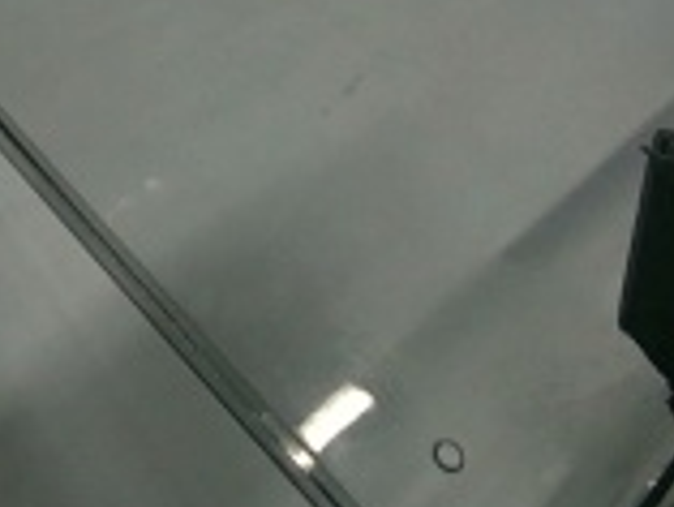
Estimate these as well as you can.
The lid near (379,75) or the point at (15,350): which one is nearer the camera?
The point at (15,350)
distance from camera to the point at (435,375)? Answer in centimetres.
Around 14.0 cm
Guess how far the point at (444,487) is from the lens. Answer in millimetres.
Around 130 mm
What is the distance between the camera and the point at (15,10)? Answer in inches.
Around 4.8 in
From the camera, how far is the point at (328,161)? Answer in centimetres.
Around 14.2 cm
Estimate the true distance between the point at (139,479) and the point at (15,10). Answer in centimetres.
Around 6.4 cm
